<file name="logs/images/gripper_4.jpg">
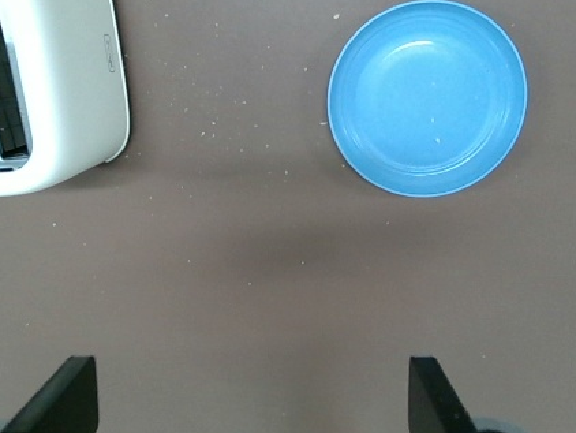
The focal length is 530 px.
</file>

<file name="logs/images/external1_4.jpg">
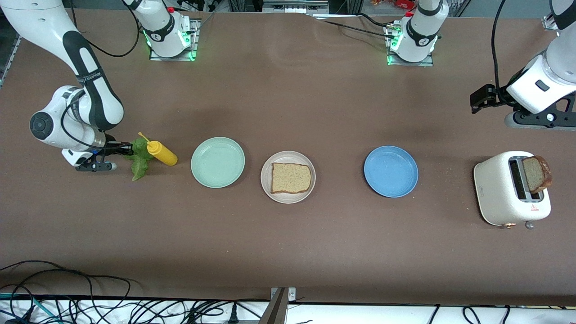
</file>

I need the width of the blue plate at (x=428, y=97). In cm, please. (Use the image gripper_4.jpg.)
20 cm
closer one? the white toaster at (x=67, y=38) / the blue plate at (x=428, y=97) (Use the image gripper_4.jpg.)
the white toaster
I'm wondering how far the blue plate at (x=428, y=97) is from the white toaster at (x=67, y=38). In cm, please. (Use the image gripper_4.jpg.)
35 cm
